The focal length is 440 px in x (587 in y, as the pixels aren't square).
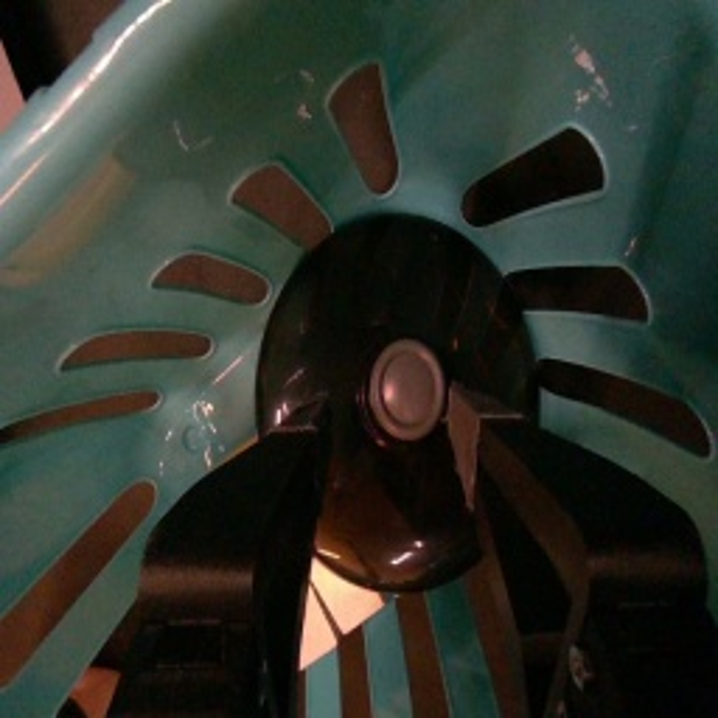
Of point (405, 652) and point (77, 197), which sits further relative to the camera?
point (405, 652)

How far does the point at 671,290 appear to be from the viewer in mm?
116

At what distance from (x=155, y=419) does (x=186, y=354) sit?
0.126 feet

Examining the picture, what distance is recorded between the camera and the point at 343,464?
6.57 inches

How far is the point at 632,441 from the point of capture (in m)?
0.158

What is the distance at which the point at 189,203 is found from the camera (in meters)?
0.119

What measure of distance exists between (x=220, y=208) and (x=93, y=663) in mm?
157

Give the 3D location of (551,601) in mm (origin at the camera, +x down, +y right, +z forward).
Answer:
(44, 45, 104)

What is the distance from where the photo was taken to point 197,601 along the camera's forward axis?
0.231 ft

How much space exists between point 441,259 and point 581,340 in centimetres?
5.8

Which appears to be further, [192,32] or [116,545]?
[116,545]

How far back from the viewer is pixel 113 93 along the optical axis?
0.080 meters

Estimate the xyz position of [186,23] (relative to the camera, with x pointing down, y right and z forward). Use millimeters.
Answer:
(-45, -31, 78)

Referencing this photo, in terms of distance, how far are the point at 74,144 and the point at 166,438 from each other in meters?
0.164

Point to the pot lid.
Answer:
(391, 323)

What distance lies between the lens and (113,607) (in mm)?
195

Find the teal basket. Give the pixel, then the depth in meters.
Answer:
(169, 172), 0.104 meters

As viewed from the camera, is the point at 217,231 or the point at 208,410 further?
the point at 208,410

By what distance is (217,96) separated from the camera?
9.5cm
